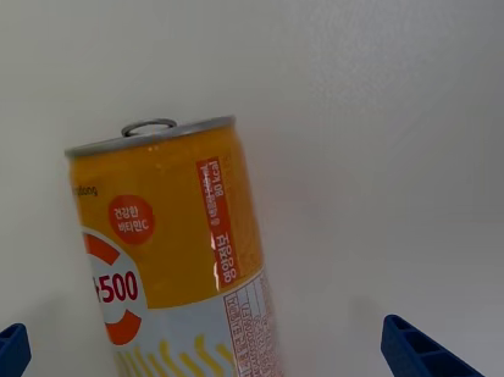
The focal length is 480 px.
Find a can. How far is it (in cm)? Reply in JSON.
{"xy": [173, 245], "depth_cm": 12.5}
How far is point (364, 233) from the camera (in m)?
0.163
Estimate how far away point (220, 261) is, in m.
0.129
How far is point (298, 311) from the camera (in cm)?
17.4
